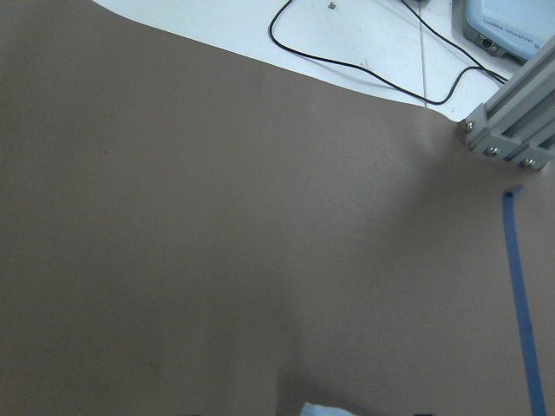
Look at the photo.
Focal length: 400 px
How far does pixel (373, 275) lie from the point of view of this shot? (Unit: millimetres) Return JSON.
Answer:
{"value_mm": 248}
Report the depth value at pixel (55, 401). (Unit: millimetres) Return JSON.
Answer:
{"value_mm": 177}
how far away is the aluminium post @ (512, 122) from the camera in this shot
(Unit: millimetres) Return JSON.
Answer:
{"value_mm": 288}
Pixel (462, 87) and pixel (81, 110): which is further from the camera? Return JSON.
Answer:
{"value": "pixel (462, 87)"}
